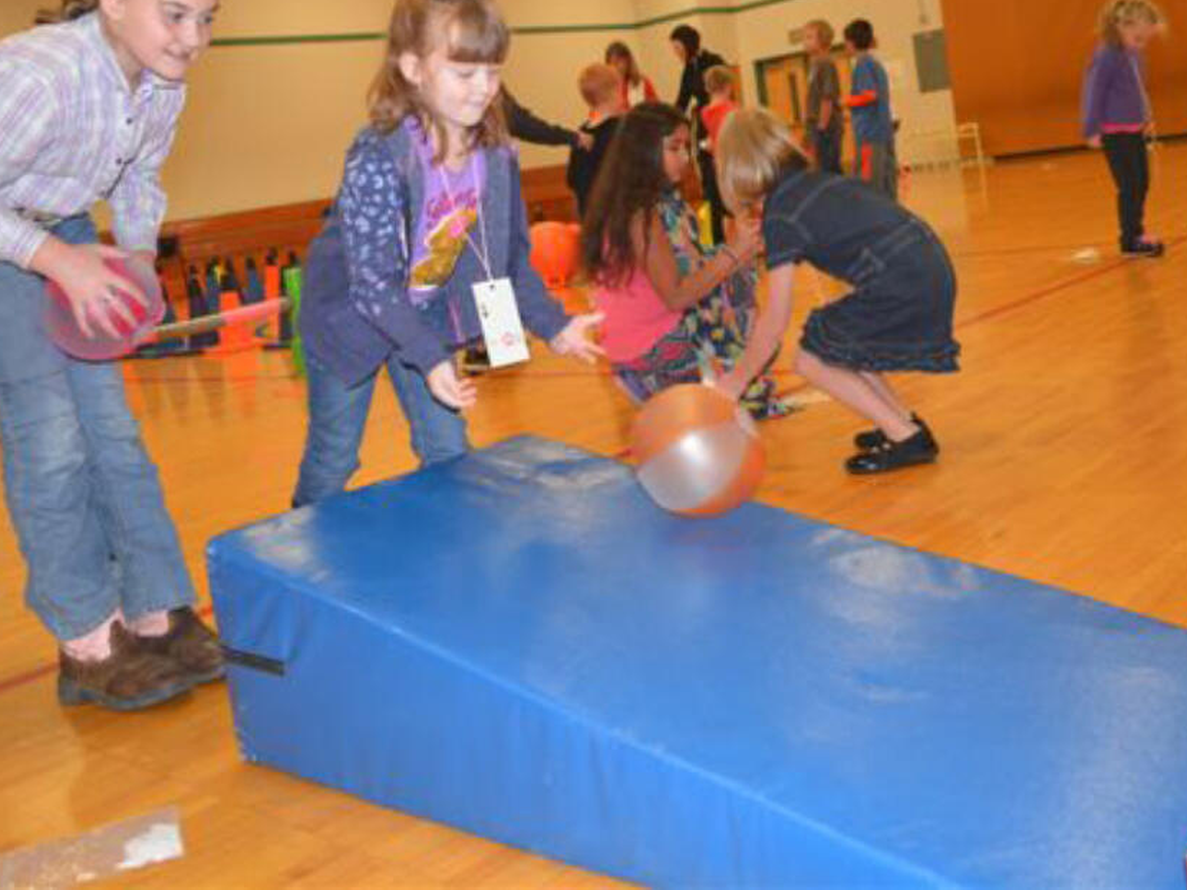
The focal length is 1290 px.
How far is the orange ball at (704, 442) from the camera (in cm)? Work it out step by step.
Edge pixels: (695, 383), (695, 517)
True size ≈ 24.0 cm
Size in the image = 517 − 383 = 134 px
Depth = focal length × true size / size in the image = 1290 × 24.0 / 134 = 231.0 cm
